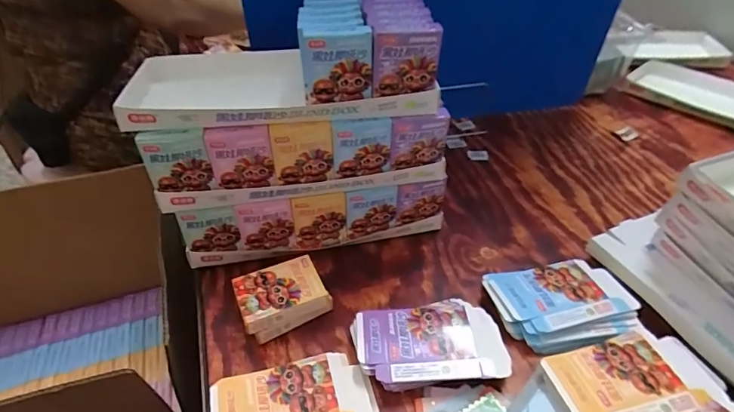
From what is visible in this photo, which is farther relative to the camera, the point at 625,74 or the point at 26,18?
the point at 625,74

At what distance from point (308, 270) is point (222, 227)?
0.389 feet

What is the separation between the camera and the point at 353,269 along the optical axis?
568 millimetres

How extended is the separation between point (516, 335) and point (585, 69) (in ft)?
2.109

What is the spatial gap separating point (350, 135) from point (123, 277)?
0.549 m

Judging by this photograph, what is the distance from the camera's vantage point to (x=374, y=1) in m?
0.491

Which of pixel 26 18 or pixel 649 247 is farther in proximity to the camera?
pixel 26 18

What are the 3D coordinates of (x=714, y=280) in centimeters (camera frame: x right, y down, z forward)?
(36.2, 7.7, 46.0)

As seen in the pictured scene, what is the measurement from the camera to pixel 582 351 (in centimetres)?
45.2

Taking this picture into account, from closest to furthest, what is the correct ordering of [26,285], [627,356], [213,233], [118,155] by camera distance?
[627,356]
[213,233]
[26,285]
[118,155]

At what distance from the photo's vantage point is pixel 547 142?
31.17 inches

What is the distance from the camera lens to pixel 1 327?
77.3cm

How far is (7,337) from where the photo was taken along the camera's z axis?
2.519 ft

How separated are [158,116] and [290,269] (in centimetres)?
21.4

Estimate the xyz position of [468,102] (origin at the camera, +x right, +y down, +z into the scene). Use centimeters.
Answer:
(19.3, -19.7, 83.8)

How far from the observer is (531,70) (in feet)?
2.760

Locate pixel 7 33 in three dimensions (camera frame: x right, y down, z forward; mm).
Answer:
(-609, -292, 747)

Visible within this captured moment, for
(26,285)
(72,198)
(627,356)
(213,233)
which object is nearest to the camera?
(627,356)

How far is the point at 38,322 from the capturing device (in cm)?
78.7

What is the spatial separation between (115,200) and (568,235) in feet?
2.192

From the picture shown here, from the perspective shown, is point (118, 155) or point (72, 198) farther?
point (118, 155)

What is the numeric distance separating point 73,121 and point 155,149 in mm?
521

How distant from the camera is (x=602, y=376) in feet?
1.414
